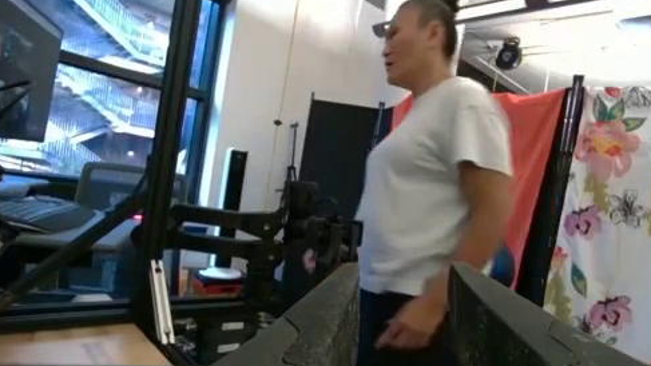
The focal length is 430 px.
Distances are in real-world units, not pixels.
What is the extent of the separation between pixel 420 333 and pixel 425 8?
74.6cm

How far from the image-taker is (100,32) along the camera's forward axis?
3051 mm

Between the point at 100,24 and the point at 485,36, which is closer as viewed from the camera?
the point at 100,24

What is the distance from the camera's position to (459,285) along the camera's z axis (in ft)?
0.305

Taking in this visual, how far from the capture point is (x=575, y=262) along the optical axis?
1.593 metres

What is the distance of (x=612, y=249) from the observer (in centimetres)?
150.8

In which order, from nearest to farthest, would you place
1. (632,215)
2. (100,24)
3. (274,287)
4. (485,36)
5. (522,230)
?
(274,287) → (632,215) → (522,230) → (100,24) → (485,36)

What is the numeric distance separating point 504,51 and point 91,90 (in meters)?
3.354

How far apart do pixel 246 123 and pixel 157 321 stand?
252.9cm

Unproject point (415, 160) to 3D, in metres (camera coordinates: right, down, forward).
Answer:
(0.204, -0.049, 0.973)

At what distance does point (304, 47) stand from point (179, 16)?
2.637 meters

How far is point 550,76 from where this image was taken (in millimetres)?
3627

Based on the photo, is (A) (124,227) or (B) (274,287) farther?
(B) (274,287)

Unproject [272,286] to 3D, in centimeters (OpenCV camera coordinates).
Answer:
(-11.4, 22.6, 94.5)

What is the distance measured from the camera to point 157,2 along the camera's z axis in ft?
10.505

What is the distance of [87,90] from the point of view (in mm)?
2993

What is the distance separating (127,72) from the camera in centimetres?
311.2
